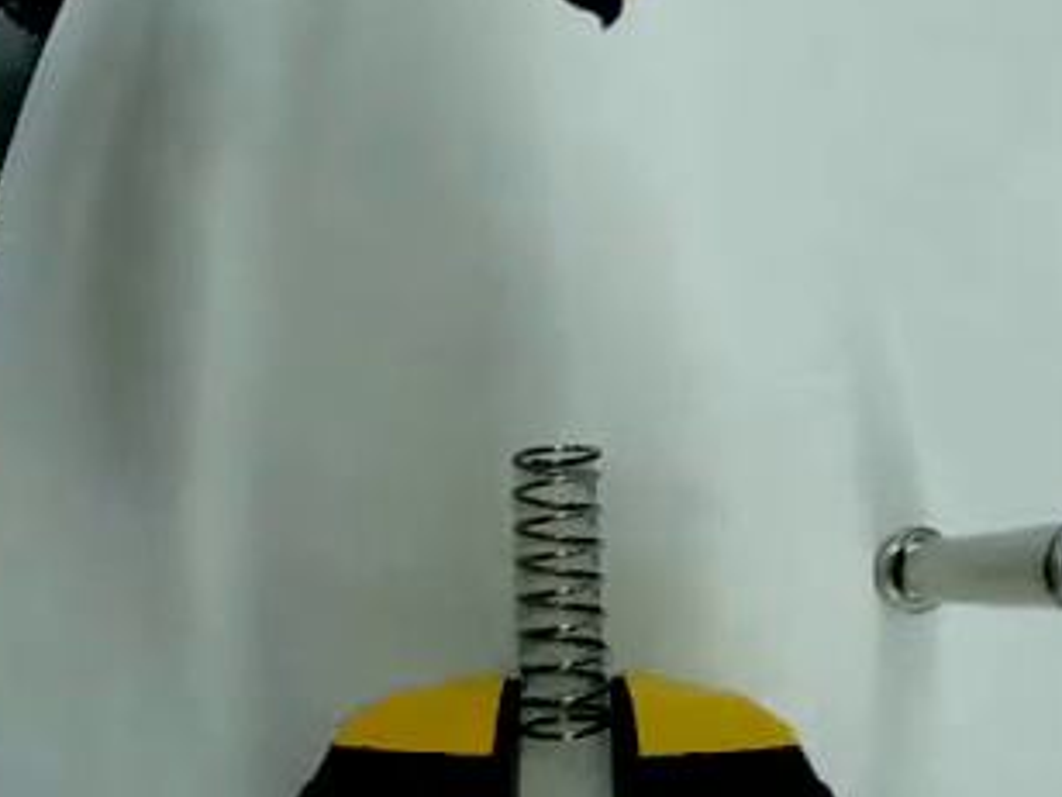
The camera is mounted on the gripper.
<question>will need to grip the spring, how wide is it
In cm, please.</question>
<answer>about 1.5 cm</answer>
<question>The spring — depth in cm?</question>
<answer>about 13.1 cm</answer>
